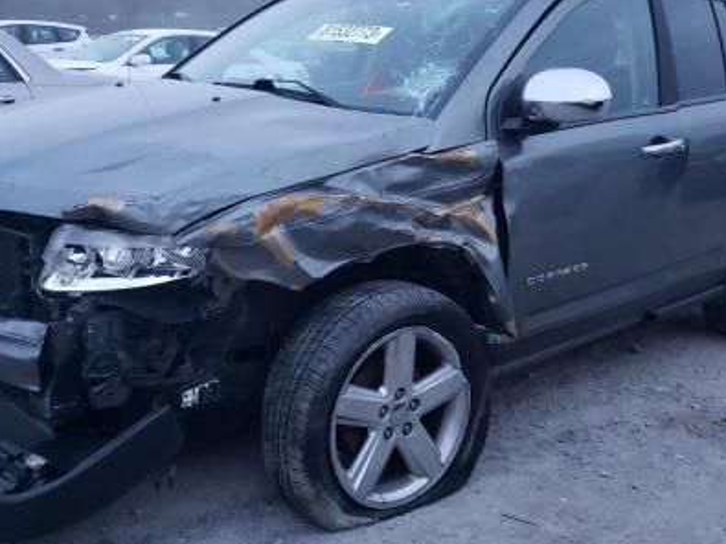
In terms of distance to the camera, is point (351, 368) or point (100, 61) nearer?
point (351, 368)

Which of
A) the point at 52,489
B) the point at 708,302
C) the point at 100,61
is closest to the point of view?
the point at 52,489

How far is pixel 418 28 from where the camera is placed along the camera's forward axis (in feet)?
11.9

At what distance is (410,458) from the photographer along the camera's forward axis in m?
3.22

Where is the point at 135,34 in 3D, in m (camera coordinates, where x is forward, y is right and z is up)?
(14.16, -3.33, 3.48)

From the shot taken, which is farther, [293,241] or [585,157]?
[585,157]

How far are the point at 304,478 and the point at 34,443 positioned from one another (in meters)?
0.78

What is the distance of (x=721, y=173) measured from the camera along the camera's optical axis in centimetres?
437

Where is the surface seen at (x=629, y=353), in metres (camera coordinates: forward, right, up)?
(4.96, 1.32, -0.40)

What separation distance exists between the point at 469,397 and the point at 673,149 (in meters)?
1.45

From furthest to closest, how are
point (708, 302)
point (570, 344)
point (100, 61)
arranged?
point (100, 61)
point (708, 302)
point (570, 344)

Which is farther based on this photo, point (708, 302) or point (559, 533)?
point (708, 302)

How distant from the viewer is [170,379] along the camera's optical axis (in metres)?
2.68

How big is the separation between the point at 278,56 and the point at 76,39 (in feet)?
58.8

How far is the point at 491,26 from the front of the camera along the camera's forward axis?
3484 mm

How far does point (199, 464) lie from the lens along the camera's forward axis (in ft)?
11.5

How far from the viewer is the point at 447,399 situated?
3.26 metres

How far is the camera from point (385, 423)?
3083 mm

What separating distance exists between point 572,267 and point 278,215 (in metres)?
1.40

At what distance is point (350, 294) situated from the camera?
298 cm

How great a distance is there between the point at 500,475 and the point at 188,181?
64.8 inches

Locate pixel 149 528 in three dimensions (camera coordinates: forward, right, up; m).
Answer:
(3.09, -0.67, -0.80)

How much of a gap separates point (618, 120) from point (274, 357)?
175 cm
